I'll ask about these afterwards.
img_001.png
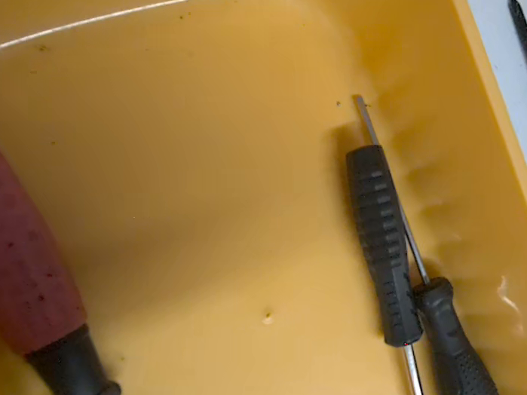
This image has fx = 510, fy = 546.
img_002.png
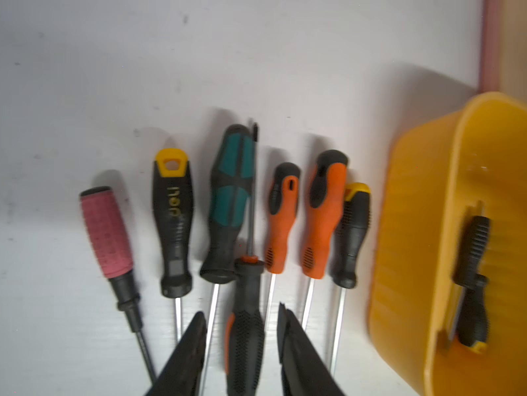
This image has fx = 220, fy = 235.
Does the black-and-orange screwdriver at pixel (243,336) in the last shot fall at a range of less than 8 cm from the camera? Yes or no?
no
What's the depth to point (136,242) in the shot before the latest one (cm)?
18.2
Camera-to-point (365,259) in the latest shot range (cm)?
22.9
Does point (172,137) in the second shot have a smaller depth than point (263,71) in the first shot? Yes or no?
yes
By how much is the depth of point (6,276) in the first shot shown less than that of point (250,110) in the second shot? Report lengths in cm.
3.0
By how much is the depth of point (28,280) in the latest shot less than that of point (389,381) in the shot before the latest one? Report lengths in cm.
6.3
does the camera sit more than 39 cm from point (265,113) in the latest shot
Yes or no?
no
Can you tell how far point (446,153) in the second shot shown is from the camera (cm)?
18.0
